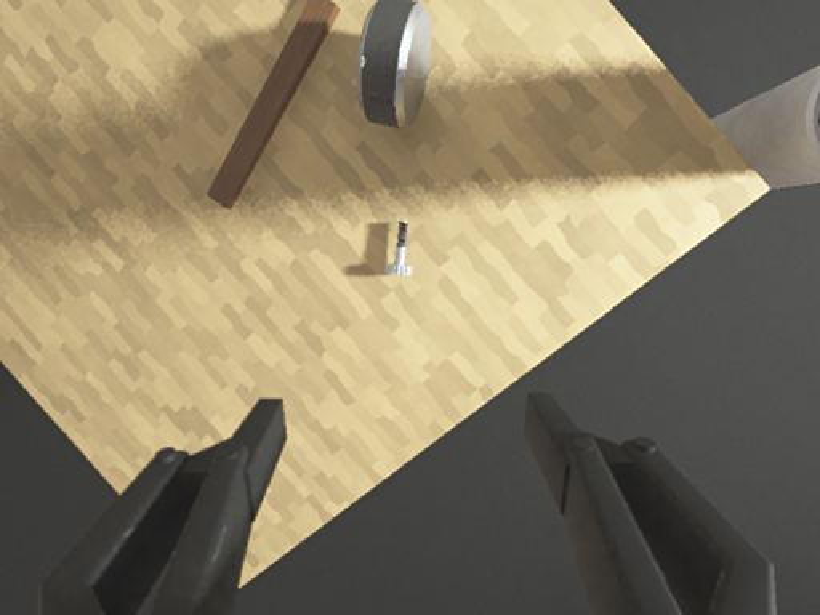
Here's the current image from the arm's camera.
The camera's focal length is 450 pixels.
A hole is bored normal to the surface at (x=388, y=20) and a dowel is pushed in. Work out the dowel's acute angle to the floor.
66 degrees.
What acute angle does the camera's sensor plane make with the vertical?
75 degrees.
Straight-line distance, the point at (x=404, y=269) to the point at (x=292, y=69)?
19.7 centimeters.
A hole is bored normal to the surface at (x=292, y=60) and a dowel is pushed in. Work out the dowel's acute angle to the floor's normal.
0 degrees.
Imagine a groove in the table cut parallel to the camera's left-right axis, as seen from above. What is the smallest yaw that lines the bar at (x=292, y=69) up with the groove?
55 degrees.
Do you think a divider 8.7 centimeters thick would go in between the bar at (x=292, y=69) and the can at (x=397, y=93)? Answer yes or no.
No.
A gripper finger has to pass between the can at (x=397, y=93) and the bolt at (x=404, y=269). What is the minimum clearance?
7.4 centimeters.
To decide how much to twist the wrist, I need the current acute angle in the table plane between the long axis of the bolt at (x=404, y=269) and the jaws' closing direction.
83 degrees.
